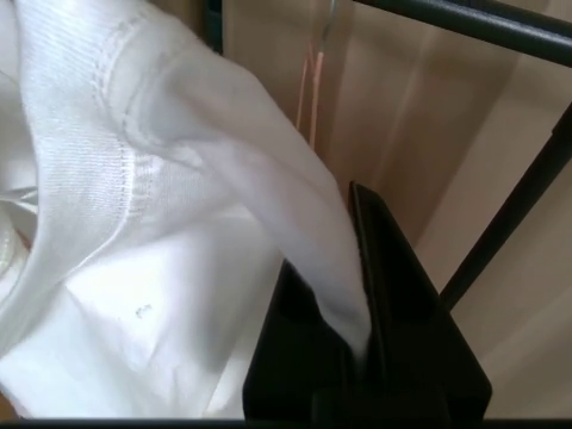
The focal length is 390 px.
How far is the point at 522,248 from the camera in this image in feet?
1.772

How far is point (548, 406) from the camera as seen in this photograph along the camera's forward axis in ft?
2.611

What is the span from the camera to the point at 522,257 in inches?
21.65

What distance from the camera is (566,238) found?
494 millimetres

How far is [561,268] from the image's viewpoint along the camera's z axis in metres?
0.530
